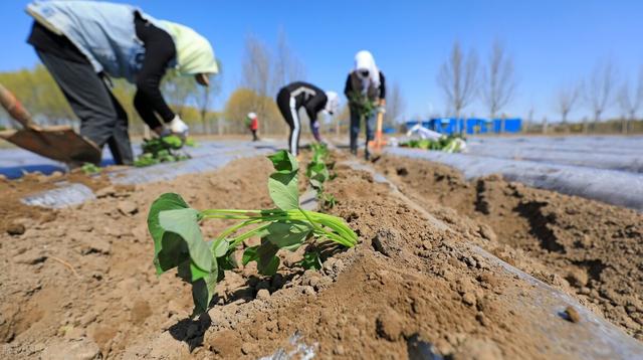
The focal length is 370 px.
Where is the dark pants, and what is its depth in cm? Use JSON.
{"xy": [92, 106], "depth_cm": 230.5}
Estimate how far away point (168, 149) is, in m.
2.653
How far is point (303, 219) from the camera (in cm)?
99.9
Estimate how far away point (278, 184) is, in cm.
98.6
